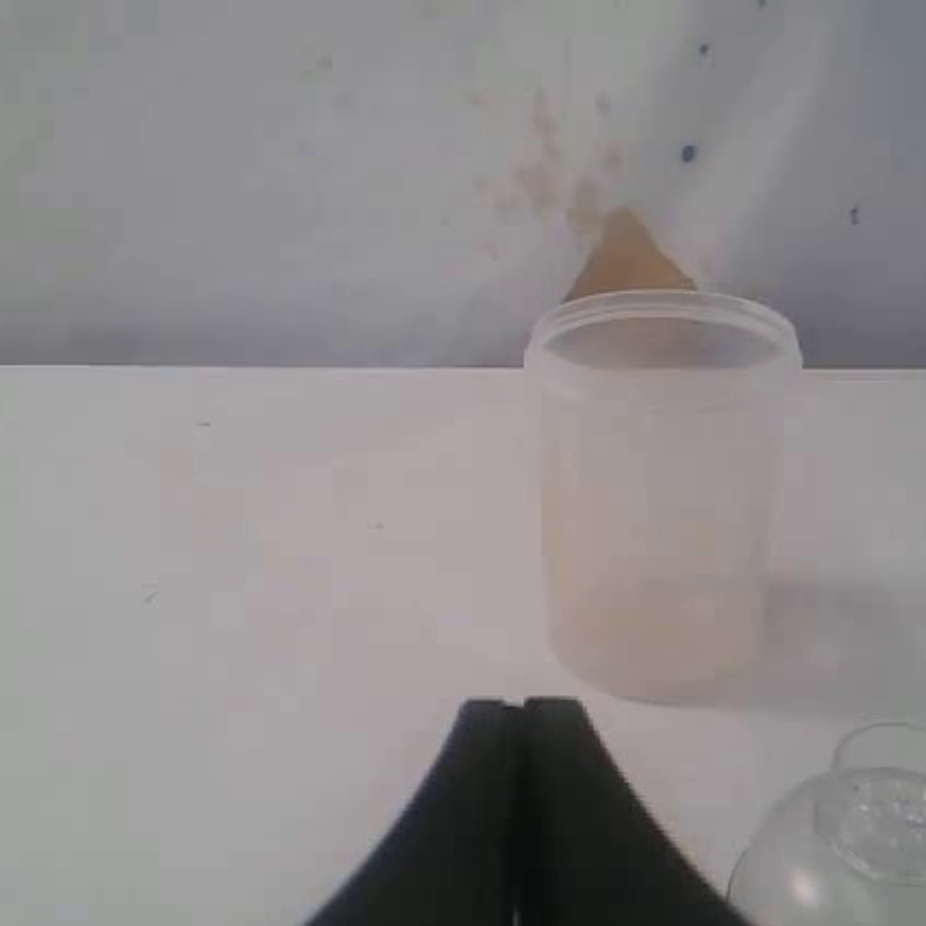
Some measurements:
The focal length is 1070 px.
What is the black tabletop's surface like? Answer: The tabletop is white, not black, with a few small marks.
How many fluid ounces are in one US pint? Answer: 16 US fluid ounces
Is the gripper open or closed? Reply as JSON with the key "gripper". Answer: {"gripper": "closed"}
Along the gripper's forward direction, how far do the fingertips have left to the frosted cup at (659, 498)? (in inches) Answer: Approximately 9.4 inches.
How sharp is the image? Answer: It is rather soft and blurry, with little fine detail.
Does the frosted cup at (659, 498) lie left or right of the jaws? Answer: right
